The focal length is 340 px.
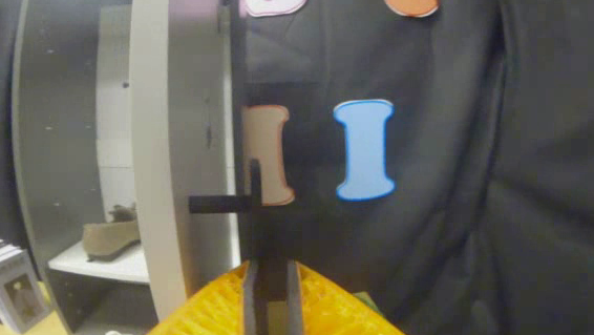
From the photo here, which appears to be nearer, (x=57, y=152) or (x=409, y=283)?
(x=57, y=152)

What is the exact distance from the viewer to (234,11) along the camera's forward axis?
1.472 feet

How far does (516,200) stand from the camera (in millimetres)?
840

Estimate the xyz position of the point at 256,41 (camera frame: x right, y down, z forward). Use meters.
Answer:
(-0.107, -0.386, 0.861)

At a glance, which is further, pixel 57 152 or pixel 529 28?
pixel 529 28

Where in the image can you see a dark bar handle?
[224, 203]

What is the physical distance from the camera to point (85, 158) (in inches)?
25.38

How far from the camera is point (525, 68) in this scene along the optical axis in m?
0.747

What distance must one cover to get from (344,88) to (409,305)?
0.839m

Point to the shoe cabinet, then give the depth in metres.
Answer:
(60, 91), 0.530 metres

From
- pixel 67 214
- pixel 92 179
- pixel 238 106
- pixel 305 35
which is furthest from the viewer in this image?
pixel 305 35

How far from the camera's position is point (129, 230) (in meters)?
0.588

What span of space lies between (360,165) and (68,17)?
32.44 inches

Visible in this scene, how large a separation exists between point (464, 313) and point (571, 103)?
886mm

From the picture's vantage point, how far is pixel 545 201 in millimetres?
733

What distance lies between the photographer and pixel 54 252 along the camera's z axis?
510 mm

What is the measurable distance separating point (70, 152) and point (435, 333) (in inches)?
52.49

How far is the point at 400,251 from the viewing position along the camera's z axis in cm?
98.4

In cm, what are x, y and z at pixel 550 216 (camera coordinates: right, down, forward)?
(66.6, 17.4, 72.0)

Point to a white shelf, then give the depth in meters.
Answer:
(98, 265), 0.515 meters
